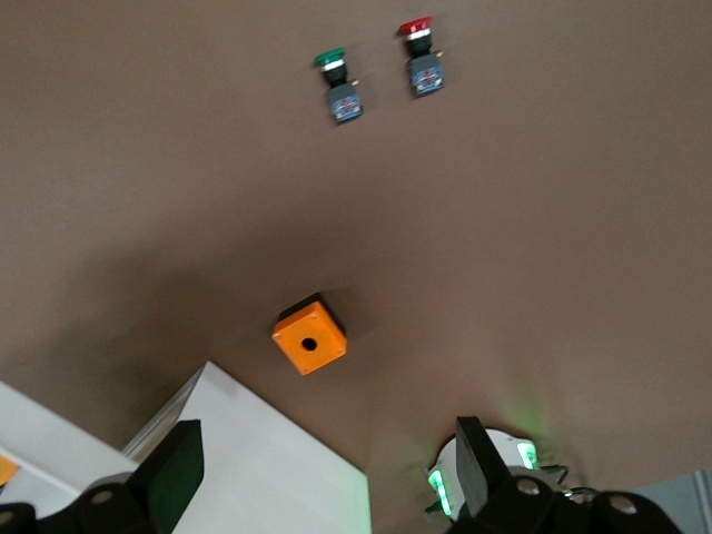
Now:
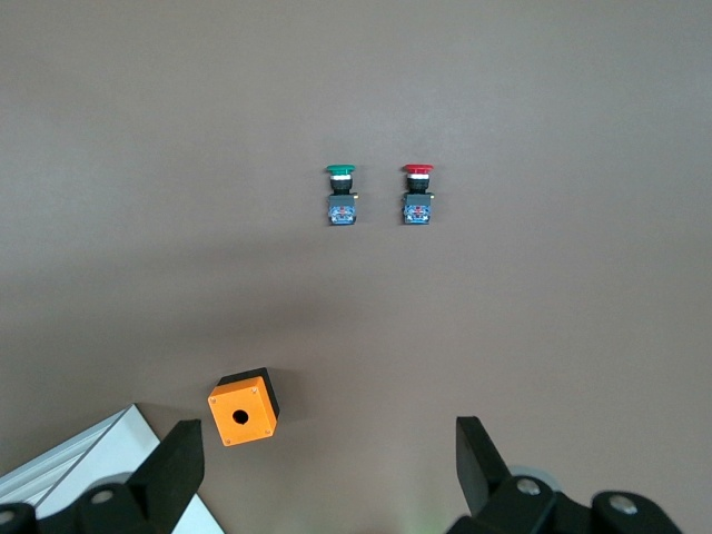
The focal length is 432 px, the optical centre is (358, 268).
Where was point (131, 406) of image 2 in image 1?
[207, 362]
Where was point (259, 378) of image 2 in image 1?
[316, 304]
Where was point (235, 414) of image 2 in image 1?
[303, 343]
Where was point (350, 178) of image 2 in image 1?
[343, 63]
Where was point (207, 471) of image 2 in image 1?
[296, 401]
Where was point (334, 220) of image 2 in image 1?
[340, 117]
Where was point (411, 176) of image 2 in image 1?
[409, 37]
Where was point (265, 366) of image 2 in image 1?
[317, 291]
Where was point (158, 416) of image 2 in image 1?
[234, 364]
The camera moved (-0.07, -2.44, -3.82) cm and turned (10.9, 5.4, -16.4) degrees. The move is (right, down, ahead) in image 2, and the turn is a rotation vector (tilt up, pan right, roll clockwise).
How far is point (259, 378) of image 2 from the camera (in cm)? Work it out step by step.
Match in image 1: (316, 304)
Lens distortion: small
Corrected for the turn = (316, 304) rotated by (-10.9, -5.4, 16.4) degrees = (252, 369)
Disparity in y = 369 - 378 = -9 px, too small to triangulate
Depth by eye ≈ 61.9 cm
